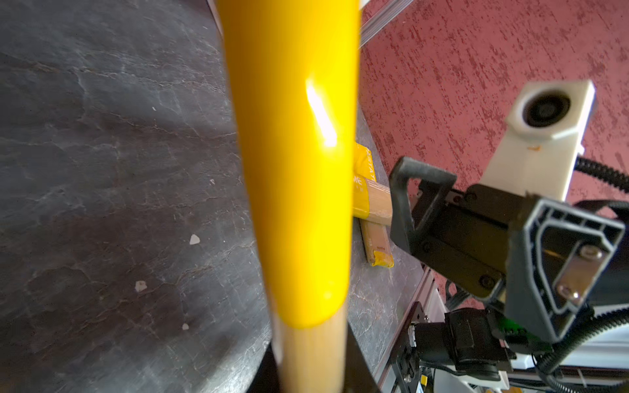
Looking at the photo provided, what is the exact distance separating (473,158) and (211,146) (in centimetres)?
66.2

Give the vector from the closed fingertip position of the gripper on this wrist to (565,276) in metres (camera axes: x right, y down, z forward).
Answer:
(0.126, -0.013, 0.015)

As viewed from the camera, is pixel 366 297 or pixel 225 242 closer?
pixel 225 242

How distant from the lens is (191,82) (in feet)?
0.82

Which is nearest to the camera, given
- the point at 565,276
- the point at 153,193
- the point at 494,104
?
the point at 565,276

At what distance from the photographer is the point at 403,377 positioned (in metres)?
0.36

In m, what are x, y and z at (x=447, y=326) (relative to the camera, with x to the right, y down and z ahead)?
(0.232, 0.210, 0.377)

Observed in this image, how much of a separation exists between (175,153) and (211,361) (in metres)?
0.17

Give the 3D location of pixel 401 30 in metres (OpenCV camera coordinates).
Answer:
(0.277, -0.478, 0.686)

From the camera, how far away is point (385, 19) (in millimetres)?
696

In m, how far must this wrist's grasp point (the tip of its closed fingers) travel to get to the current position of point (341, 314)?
0.05

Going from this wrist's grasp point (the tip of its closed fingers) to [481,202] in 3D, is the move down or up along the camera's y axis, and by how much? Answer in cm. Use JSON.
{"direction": "up", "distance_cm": 4.6}

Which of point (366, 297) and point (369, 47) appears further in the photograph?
point (369, 47)

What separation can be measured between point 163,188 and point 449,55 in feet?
2.49

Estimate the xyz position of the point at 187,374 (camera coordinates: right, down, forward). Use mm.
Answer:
(-90, 122, 160)

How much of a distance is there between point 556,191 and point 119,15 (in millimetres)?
379

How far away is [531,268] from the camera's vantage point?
8.9cm

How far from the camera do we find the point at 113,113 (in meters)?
0.18

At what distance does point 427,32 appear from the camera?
2.117ft

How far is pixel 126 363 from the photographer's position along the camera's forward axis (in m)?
0.14

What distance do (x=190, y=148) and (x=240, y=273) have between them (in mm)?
127

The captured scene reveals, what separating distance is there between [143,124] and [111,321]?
146mm

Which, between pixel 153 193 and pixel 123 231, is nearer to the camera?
pixel 123 231

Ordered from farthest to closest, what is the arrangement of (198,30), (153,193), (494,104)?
(494,104) > (198,30) > (153,193)

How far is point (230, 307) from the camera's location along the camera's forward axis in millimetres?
199

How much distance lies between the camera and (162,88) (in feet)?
0.72

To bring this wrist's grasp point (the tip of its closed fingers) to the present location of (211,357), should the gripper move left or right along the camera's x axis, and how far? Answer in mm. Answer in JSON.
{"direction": "left", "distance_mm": 79}
